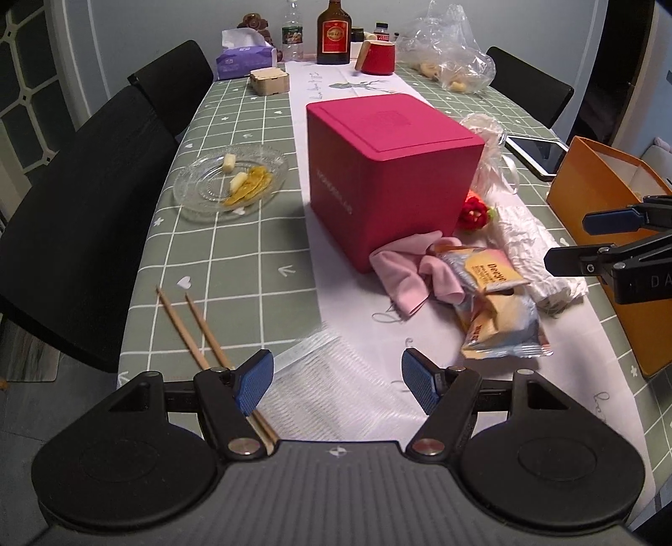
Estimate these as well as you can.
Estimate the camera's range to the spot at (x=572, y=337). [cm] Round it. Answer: Its depth is about 24 centimeters.
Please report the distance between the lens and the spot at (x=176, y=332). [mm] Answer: Estimated at 235 millimeters.
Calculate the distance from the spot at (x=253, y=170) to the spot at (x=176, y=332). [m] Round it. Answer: I get 0.22 meters.
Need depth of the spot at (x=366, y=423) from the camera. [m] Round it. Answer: Looks like 0.20 meters.
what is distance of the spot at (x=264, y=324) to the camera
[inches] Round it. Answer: The spot at (x=264, y=324) sits about 10 inches away.
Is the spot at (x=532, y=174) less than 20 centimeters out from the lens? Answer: No
